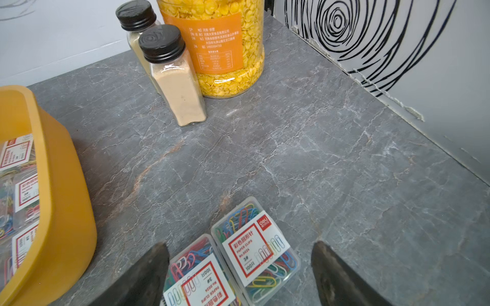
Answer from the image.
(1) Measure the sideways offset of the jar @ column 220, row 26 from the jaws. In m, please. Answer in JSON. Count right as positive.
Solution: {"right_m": -0.023}
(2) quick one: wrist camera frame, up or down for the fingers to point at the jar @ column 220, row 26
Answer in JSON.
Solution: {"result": "up"}
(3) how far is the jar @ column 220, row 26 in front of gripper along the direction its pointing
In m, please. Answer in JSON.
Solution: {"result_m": 0.156}
